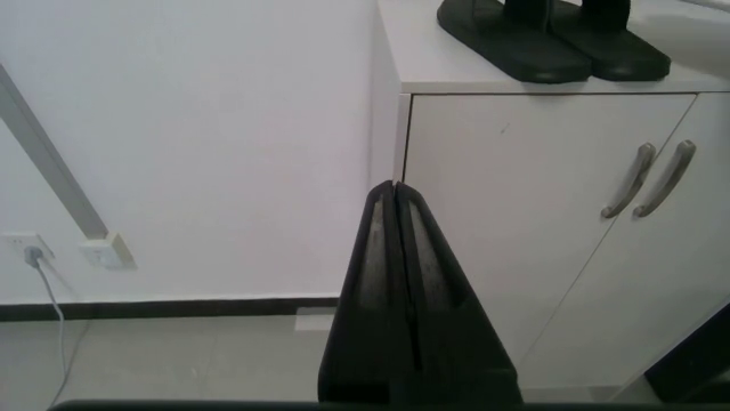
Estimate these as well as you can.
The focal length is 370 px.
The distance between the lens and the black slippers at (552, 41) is 34.9 centimeters.
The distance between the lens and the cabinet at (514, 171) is 37.7 centimeters.
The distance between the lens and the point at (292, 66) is 59.8 centimeters.
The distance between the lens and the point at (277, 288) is 96.0 centimeters.
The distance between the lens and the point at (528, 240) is 45.5 centimeters.
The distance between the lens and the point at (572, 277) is 52.0 centimeters.
